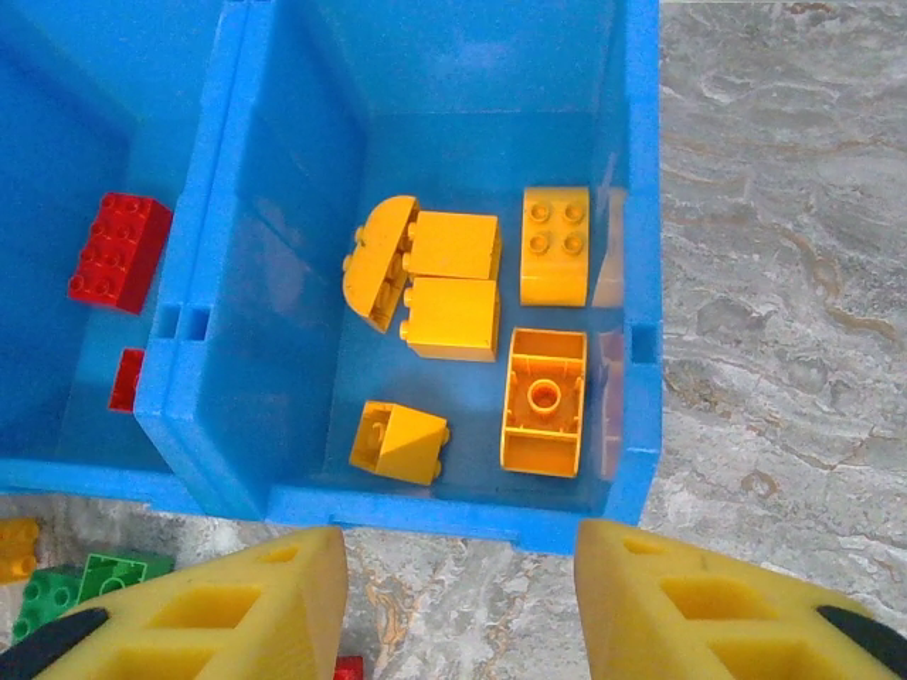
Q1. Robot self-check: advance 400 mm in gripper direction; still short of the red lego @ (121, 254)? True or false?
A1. False.

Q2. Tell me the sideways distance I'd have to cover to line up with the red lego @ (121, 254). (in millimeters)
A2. 184 mm left.

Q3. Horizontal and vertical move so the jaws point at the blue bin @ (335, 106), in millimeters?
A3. 59 mm left, 60 mm up.

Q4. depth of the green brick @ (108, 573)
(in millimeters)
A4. 259 mm.

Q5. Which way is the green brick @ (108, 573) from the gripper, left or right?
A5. Left.

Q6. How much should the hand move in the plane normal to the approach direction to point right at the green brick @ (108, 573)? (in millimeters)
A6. 165 mm left, 138 mm down.

